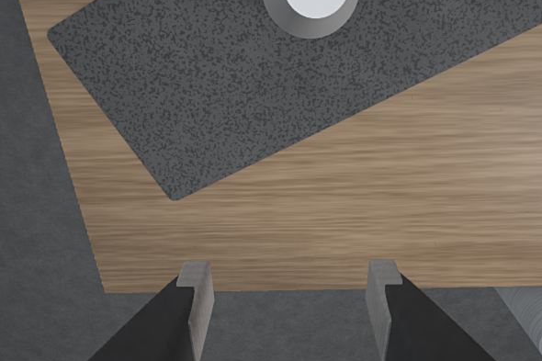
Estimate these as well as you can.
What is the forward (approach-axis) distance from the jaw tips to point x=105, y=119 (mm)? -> 251mm
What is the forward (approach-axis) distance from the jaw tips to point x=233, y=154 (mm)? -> 248mm
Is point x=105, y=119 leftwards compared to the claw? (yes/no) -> Yes
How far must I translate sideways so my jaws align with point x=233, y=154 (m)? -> 0.058m to the left
